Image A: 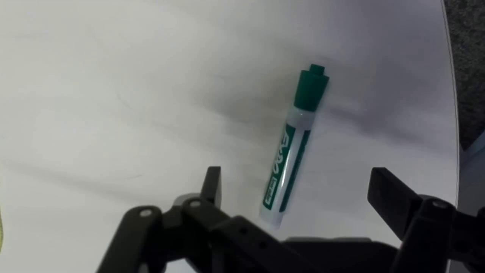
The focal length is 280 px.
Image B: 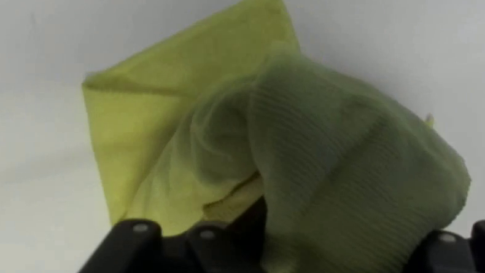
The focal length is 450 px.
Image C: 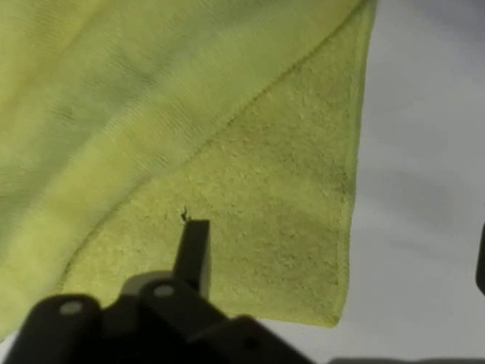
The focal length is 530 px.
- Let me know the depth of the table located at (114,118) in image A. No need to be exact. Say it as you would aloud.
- nineteen centimetres
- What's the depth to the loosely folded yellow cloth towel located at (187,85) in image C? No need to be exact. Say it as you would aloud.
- twenty-three centimetres
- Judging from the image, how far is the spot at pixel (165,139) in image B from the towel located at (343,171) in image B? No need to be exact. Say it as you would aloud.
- thirteen centimetres
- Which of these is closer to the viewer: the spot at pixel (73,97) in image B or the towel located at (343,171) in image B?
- the towel located at (343,171) in image B
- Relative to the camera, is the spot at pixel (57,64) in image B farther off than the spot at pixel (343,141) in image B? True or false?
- true
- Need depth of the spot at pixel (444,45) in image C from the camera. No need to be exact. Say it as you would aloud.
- twenty-one centimetres
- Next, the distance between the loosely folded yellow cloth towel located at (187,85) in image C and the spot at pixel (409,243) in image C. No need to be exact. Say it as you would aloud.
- thirteen centimetres
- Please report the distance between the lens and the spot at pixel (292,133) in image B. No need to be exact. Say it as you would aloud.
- thirteen centimetres
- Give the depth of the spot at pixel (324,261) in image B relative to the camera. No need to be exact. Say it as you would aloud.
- thirteen centimetres
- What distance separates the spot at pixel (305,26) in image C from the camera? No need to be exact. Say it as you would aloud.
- twenty-one centimetres
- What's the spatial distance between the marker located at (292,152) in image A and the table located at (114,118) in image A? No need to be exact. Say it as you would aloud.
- thirteen centimetres
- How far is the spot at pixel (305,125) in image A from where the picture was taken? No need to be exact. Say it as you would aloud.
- nineteen centimetres
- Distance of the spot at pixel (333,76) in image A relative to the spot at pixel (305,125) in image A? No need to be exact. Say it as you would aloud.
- four centimetres
